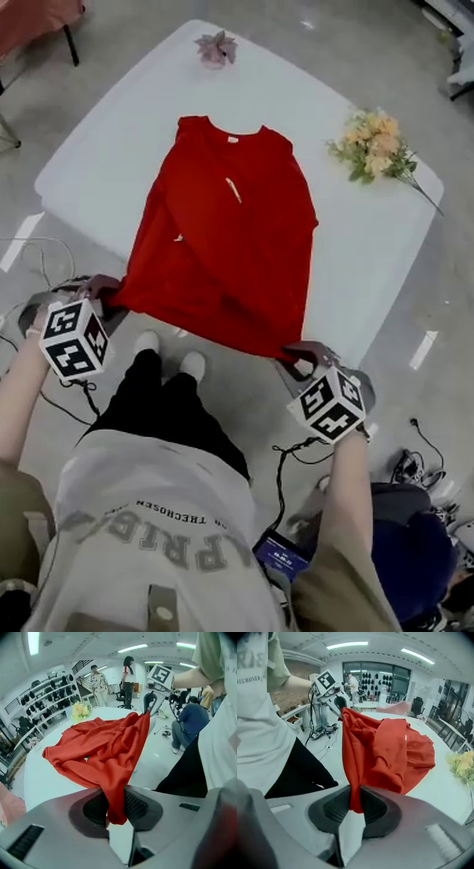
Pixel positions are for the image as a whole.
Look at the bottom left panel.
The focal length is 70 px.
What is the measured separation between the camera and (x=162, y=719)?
1.859m

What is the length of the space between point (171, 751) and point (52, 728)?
3.673 metres

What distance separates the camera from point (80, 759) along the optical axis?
0.648 feet

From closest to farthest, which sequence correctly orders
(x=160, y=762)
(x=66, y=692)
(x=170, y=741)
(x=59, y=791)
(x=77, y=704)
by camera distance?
(x=59, y=791) < (x=77, y=704) < (x=160, y=762) < (x=170, y=741) < (x=66, y=692)

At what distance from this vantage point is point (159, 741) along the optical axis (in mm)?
1327

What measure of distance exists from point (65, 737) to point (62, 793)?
261 millimetres

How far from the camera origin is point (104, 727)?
27.6cm

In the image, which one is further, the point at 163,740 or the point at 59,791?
the point at 163,740

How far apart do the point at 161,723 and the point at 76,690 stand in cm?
324.1

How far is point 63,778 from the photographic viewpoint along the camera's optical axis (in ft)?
0.588

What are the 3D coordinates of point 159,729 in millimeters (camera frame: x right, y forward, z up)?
(1013, 1576, 537)

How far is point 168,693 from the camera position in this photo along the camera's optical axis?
0.176 metres

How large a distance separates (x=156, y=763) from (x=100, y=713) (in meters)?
1.062

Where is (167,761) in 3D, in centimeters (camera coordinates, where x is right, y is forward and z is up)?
(82.8, 103.5, -19.0)

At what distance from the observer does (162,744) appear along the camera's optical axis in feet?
4.176

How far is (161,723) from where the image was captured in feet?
5.653

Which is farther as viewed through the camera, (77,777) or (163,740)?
(163,740)
